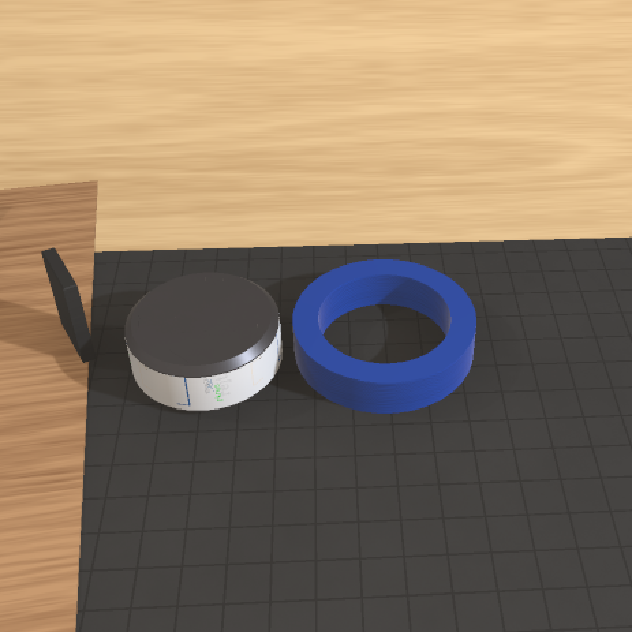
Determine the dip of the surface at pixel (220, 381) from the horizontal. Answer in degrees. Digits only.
90
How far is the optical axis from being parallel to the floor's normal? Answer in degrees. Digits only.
48
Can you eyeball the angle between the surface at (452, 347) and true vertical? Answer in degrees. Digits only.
90
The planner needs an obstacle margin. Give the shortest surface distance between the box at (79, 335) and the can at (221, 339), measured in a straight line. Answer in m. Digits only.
0.022
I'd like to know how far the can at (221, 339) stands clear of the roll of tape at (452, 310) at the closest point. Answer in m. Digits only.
0.007
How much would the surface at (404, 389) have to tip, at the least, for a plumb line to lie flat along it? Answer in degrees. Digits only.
0
